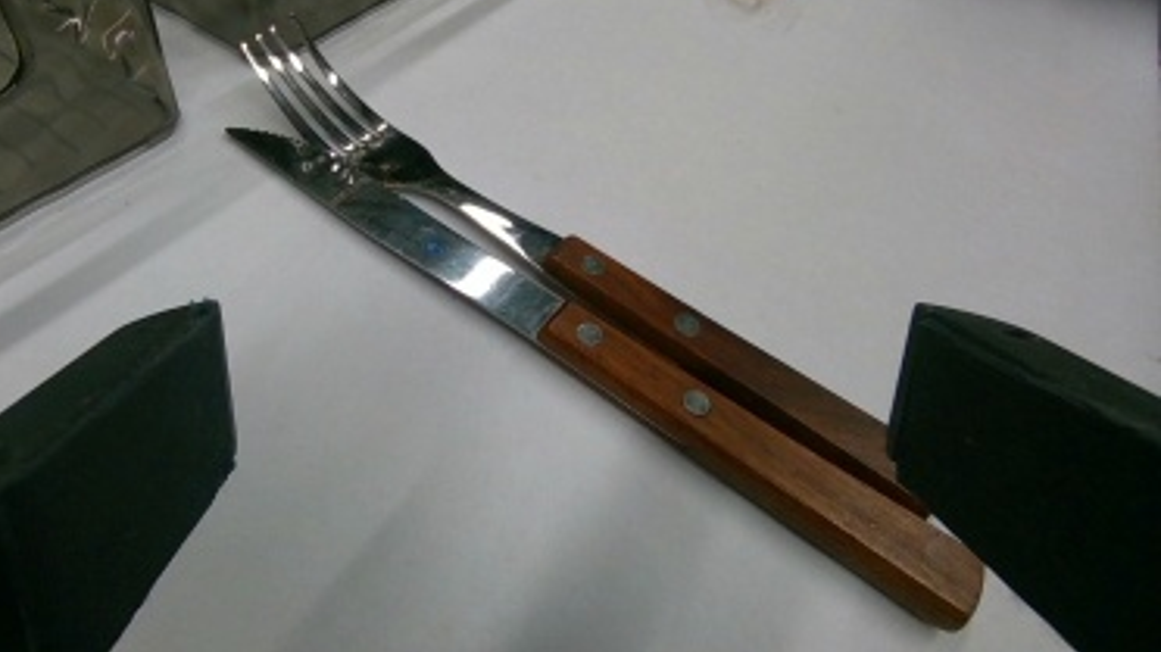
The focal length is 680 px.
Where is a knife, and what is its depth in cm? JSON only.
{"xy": [872, 538], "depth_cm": 13.1}
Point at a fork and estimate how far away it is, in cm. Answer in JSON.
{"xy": [335, 120], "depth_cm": 19.9}
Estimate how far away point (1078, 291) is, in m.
0.201
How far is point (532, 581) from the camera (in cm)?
12.8
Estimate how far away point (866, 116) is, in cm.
24.3
